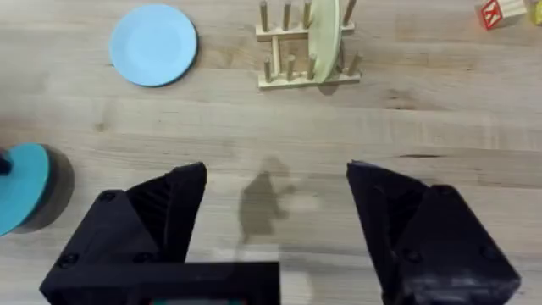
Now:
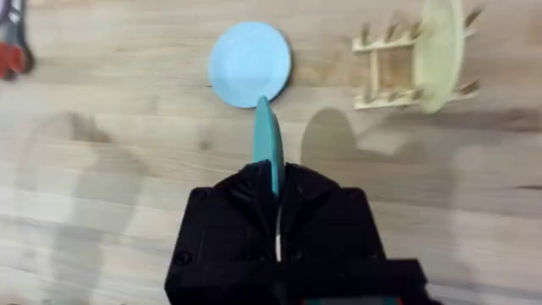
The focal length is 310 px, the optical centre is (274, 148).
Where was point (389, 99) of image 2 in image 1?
[287, 79]
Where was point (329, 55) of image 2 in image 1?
[234, 40]
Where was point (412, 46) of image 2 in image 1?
[307, 34]
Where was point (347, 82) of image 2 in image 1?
[251, 65]
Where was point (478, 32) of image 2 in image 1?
[357, 26]
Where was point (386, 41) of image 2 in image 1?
[284, 28]
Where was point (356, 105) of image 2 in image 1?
[259, 85]
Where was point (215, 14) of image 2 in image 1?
out of view
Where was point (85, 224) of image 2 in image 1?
out of view
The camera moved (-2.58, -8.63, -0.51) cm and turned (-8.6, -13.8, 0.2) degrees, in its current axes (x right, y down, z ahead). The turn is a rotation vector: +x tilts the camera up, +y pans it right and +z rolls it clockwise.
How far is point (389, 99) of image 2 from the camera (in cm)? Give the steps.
In image 1: (287, 79)
Lens distortion: small
With the camera's turn undone = (287, 79) rotated by (8.6, 13.8, -0.2) degrees = (366, 24)
Disparity in y = 24 - 99 = -75 px
Pixels from centre = 24 - 148 = -124 px
Depth = (focal length * move down - pixels from centre * move ahead) / disparity = (310 * (-8.63) - (-124) * (-0.51)) / (-75) = (-2675.3 - 63.24) / (-75) = -2738.54 / (-75) = 36.5 cm
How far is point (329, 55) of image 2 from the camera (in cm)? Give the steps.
In image 1: (234, 40)
Lens distortion: small
With the camera's turn undone = (234, 40) rotated by (8.6, 13.8, -0.2) degrees = (309, -15)
Disparity in y = -15 - 55 = -70 px
Pixels from centre = -15 - 148 = -163 px
Depth = (focal length * move down - pixels from centre * move ahead) / disparity = (310 * (-8.63) - (-163) * (-0.51)) / (-70) = (-2675.3 - 83.13) / (-70) = -2758.43 / (-70) = 39.4 cm
